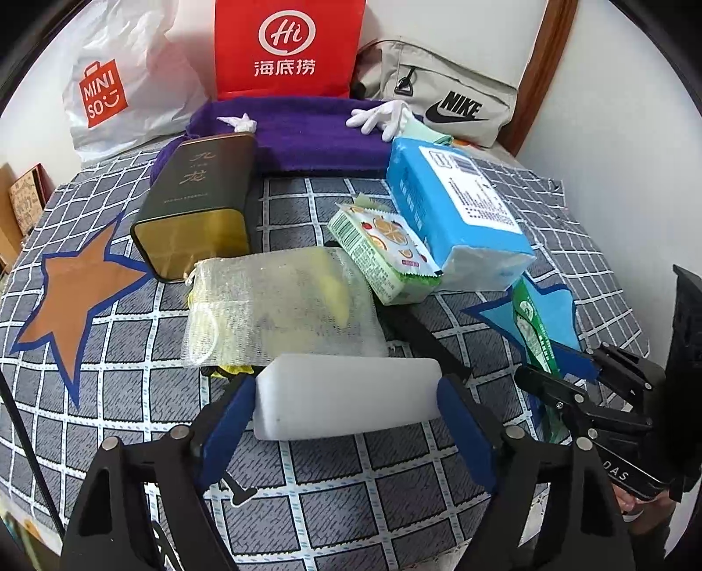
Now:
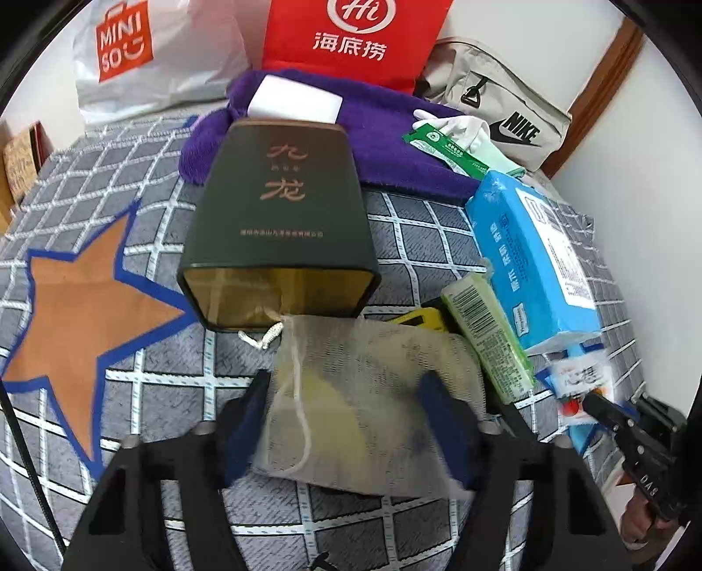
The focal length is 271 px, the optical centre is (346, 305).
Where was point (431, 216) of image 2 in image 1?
[348, 188]
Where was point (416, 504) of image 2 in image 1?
hidden
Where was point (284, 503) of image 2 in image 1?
[191, 401]
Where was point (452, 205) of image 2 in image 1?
[375, 179]
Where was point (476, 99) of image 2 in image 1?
[409, 88]
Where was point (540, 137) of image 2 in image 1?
[484, 111]
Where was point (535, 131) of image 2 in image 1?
[477, 105]
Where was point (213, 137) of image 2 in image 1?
[167, 157]
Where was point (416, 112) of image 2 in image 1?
[352, 112]
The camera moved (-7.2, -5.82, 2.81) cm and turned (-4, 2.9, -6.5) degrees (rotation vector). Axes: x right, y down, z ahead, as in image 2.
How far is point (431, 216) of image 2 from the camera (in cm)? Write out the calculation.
Same point in image 1: (348, 188)
Lens distortion: too large to triangulate
Estimated depth ≈ 22.2 cm
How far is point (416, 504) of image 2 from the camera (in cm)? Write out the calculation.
Same point in image 1: hidden, so can't triangulate
Estimated depth ≈ 11.6 cm
